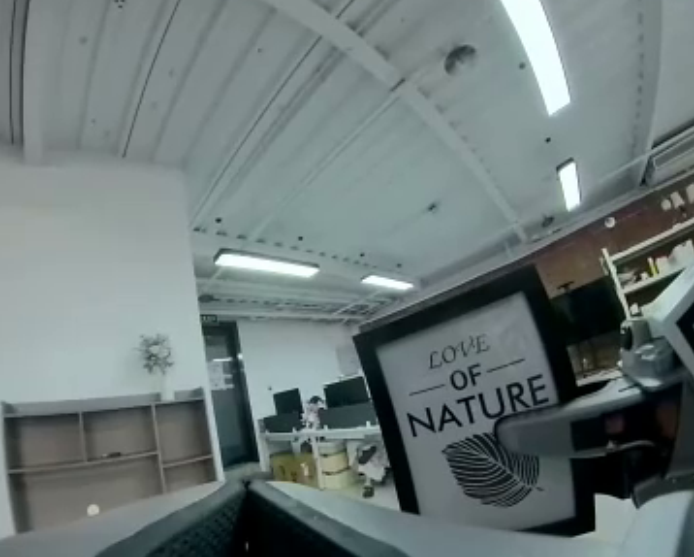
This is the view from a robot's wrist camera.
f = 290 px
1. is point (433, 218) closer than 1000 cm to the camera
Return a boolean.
True
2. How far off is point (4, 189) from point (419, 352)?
That's roughly 203 cm.
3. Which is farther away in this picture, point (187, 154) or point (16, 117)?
That's point (187, 154).
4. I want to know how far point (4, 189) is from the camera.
It's about 90 cm away.
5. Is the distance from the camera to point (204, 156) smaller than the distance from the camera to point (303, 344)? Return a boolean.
True
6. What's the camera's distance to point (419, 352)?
The depth is 24 cm.
